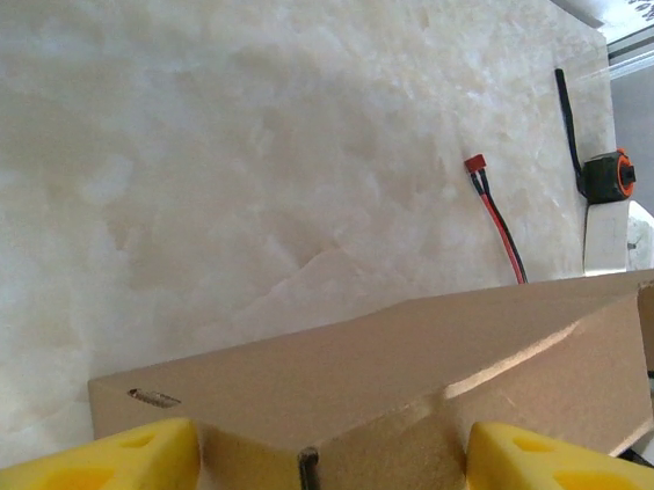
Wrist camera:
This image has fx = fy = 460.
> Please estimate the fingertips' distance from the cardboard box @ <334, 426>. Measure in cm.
1.7 centimetres
